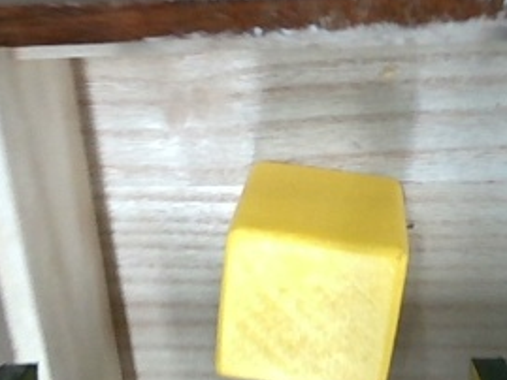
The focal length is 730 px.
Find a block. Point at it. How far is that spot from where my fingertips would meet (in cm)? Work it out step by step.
Where the fingertips would meet: at (256, 373), depth ≈ 16.4 cm
Block: at (311, 281), depth ≈ 20.8 cm
Ahead = object depth − fingertip depth = 20.8 − 16.4 = 4.4 cm
Right of the fingertips ≈ 1.3 cm
Down from the fingertips ≈ -1.0 cm
Straight-line distance = √(ahead² + right² + down²) = √(4.4² + 1.3² + (-1.0)²) = 4.7 cm
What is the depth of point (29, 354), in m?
0.210
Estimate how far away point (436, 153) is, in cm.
24.6
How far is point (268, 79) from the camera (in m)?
0.237
